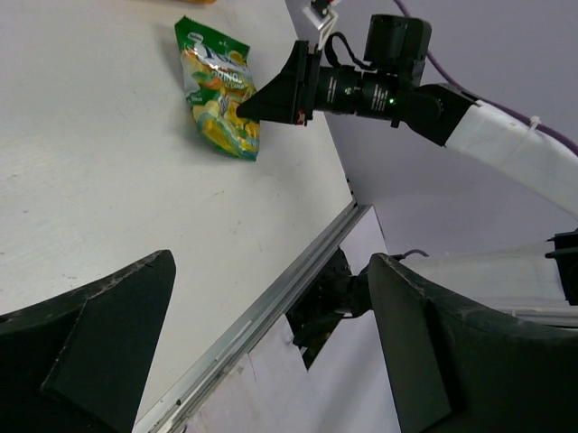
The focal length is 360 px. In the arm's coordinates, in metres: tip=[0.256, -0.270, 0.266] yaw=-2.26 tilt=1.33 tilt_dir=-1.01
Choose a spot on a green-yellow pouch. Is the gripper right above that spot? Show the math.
Green-yellow pouch: pixel (213, 79)
Going straight down, the gripper lands at: (44, 290)
Error right in the picture ≈ 0.122 m
Error up in the picture ≈ 0.260 m
Picture right, in the arm's axes = (cos(yaw), sin(yaw)) = (cos(-2.26), sin(-2.26)) = (-0.636, -0.772)
Picture up, in the arm's axes = (-sin(yaw), cos(yaw)) = (0.772, -0.636)
Move = error right × picture right + error up × picture up = 0.122 × (-0.636, -0.772) + 0.260 × (0.772, -0.636) = (0.123, -0.260) m
Target = tip + move = (0.256, -0.270) + (0.123, -0.260) = (0.379, -0.530) m
Distance to move = √(0.123² + (-0.260)²) = 0.288 m
Lined up (within 0.02 m)? 0.288 ≥ 0.02, so no
